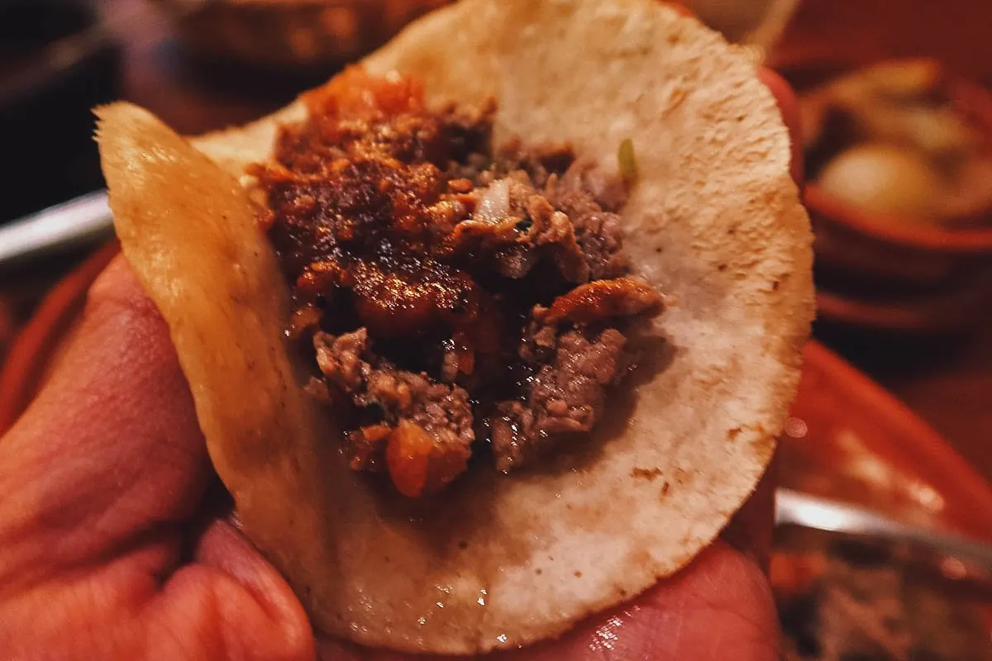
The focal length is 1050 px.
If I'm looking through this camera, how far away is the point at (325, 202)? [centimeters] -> Roughly 17.8 centimetres.
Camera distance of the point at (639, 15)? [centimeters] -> Roughly 18.1 centimetres.
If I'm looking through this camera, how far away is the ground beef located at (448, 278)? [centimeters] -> Roughly 17.3 centimetres.
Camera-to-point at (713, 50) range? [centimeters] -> Roughly 17.3 centimetres.
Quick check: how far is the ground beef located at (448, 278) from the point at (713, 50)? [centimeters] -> Roughly 5.7 centimetres.
